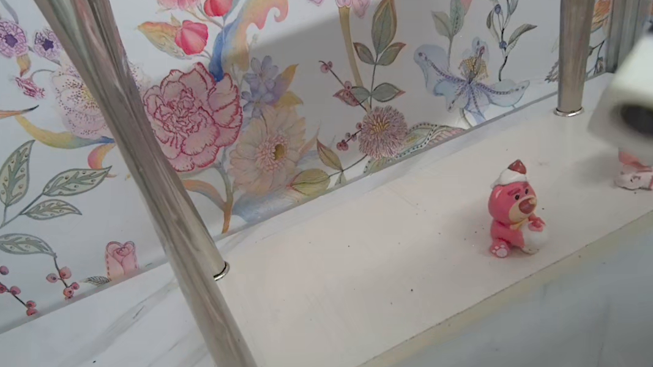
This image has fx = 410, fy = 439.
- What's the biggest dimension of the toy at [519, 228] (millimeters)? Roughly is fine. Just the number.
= 63
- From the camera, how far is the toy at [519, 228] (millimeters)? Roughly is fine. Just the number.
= 328
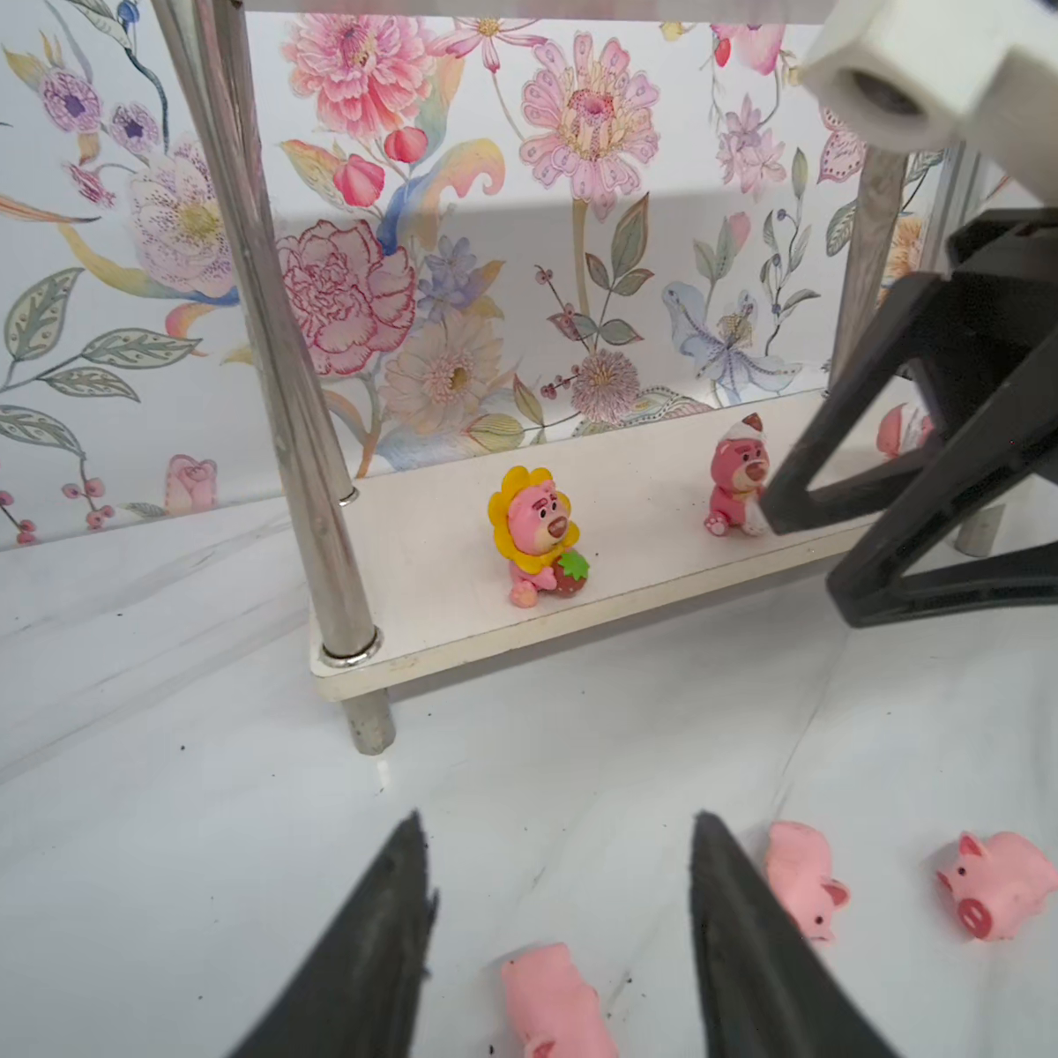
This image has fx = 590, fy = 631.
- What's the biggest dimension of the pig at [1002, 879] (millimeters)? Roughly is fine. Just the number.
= 42
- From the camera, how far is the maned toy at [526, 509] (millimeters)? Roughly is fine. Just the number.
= 309
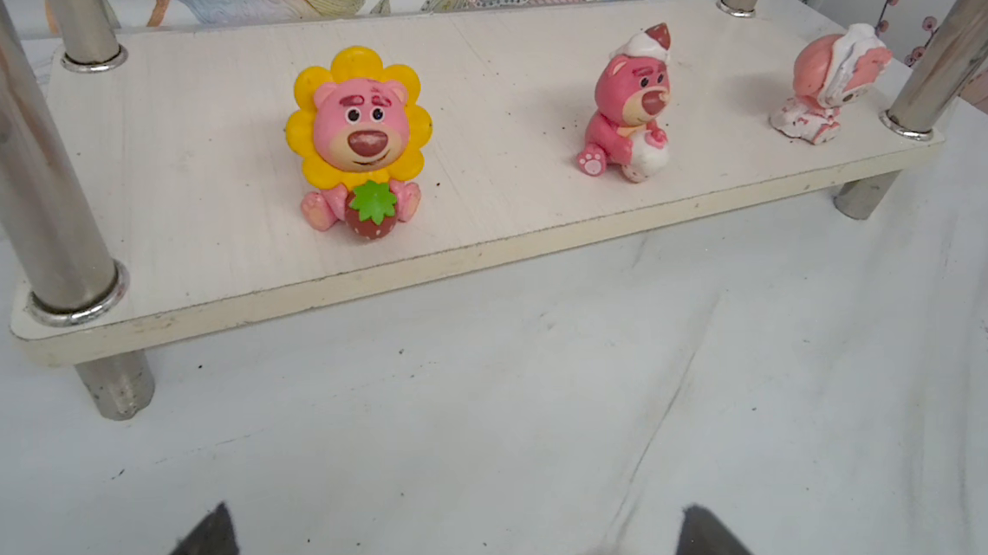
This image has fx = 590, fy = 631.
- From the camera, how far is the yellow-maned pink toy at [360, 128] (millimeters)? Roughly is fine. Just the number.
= 220
